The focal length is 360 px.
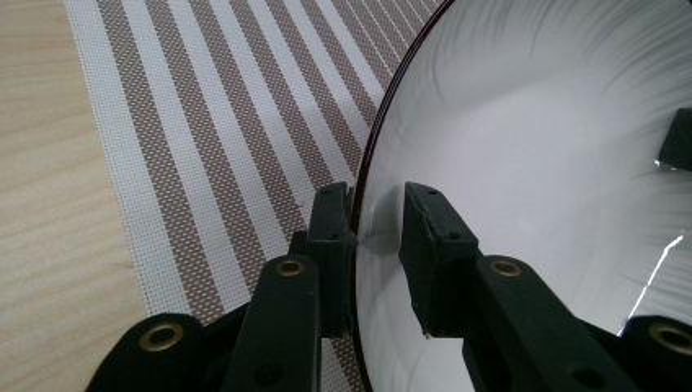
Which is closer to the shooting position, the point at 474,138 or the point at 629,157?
the point at 474,138

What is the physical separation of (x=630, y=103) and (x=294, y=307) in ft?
0.557

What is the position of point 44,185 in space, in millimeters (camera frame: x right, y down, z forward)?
(-121, -4, 141)

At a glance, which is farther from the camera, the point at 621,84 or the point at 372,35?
the point at 372,35

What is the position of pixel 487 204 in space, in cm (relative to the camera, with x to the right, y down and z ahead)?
(5.5, 0.3, 13.8)

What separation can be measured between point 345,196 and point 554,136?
107mm

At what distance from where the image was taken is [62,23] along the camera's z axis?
0.175m

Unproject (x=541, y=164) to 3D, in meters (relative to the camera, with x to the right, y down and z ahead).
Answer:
(0.084, -0.014, 0.152)

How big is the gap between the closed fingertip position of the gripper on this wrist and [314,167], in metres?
0.075

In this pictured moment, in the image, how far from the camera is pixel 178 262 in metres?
0.143

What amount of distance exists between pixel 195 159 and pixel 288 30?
0.105 m

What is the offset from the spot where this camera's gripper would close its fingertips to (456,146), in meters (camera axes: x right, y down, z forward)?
(0.029, -0.025, 0.012)

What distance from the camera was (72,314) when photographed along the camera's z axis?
126mm

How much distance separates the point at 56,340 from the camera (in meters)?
0.122

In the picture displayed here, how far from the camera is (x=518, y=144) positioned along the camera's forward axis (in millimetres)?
144

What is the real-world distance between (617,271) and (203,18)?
251mm

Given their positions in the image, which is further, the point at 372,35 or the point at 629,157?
the point at 372,35

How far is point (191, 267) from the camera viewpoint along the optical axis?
0.144m

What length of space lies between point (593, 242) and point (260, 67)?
0.190 meters

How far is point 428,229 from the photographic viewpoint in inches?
3.18

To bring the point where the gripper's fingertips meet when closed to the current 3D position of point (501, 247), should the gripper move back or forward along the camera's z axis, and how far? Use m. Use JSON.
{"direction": "forward", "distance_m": 0.027}

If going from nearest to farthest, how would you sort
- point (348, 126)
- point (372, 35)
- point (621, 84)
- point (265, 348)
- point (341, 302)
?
point (265, 348) < point (341, 302) < point (621, 84) < point (348, 126) < point (372, 35)

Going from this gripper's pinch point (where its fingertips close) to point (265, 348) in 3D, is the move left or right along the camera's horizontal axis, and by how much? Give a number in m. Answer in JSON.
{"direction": "left", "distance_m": 0.021}

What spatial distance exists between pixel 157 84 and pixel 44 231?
83 mm

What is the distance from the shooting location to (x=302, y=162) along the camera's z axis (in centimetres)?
18.0

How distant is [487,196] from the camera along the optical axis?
0.451ft

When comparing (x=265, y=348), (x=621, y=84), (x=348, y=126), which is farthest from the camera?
(x=348, y=126)
